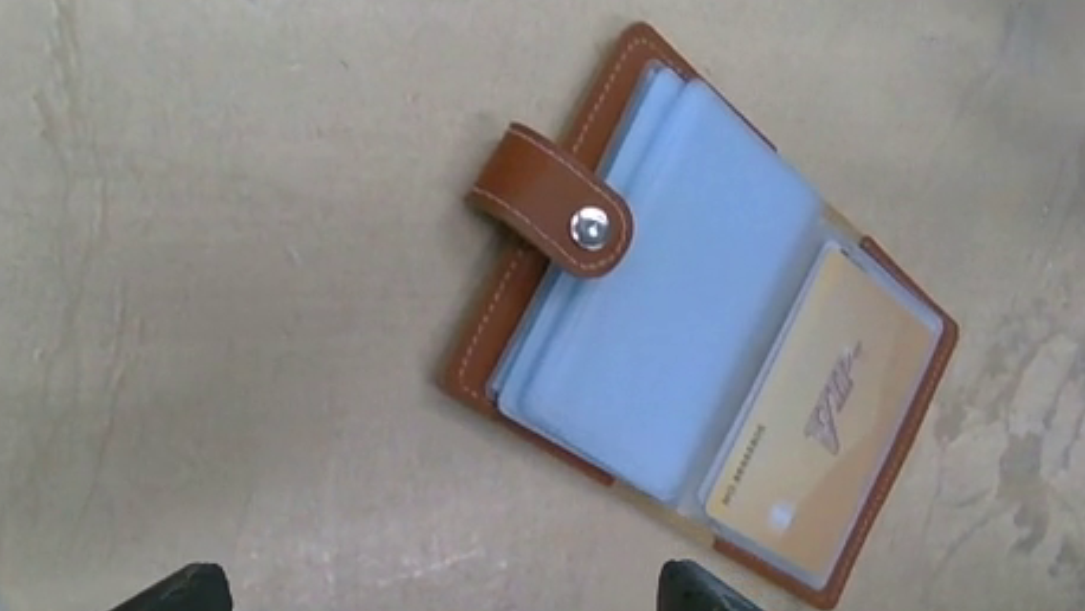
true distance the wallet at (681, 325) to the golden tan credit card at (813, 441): 0.064m.
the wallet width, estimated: 0.099m.
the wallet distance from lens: 0.239m.
